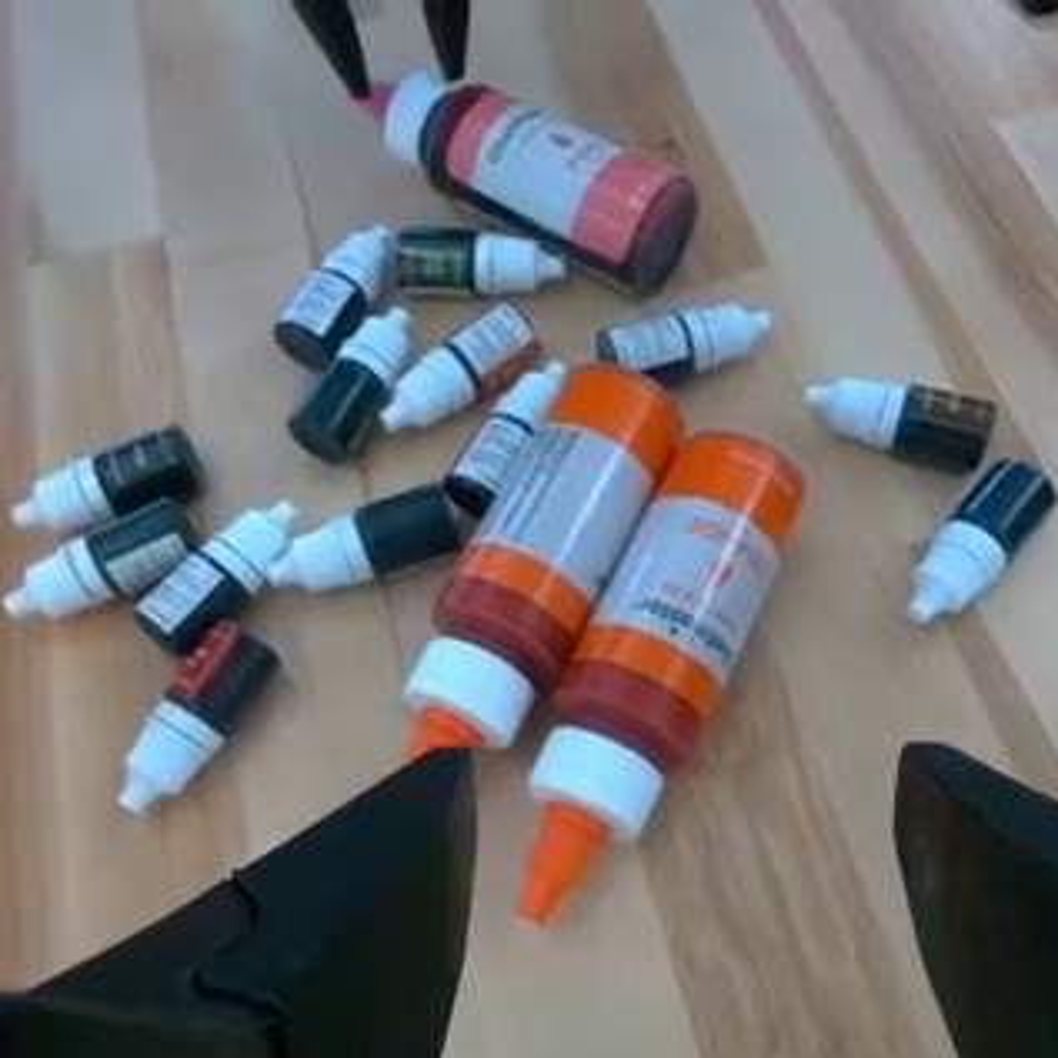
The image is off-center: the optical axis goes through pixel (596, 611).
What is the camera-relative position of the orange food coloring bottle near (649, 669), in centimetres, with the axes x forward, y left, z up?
(23.3, -1.2, -1.2)

